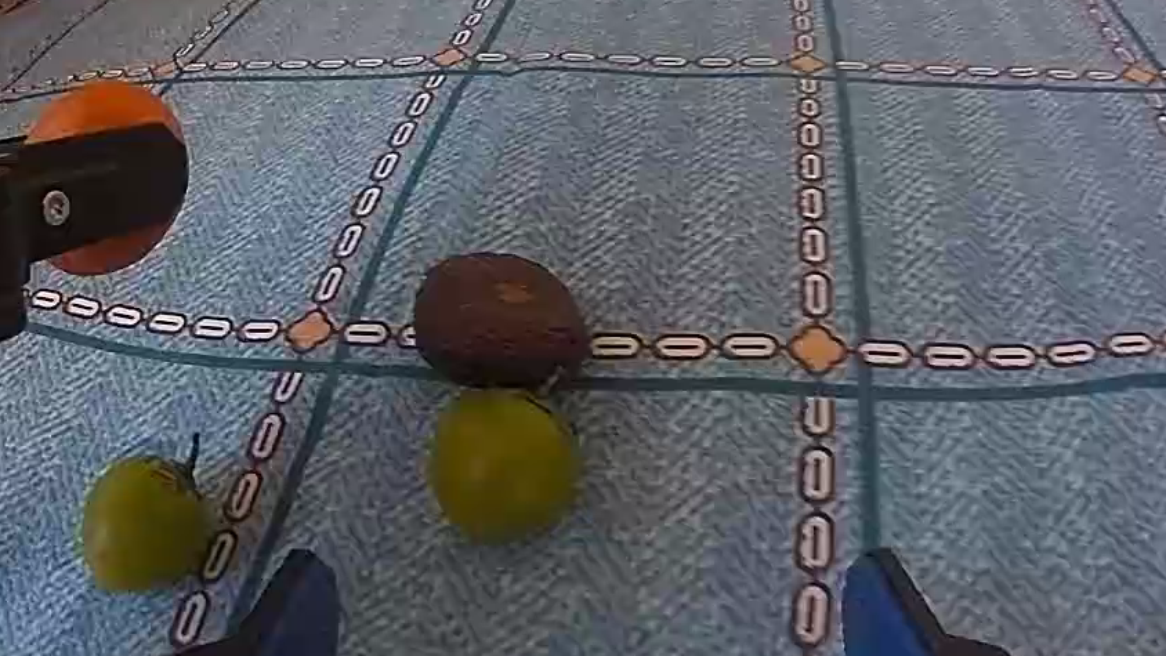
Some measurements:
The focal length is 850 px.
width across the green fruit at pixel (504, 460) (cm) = 2.9
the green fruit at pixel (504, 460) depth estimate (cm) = 16.0
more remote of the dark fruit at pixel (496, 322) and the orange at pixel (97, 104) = dark fruit
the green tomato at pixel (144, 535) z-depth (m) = 0.158
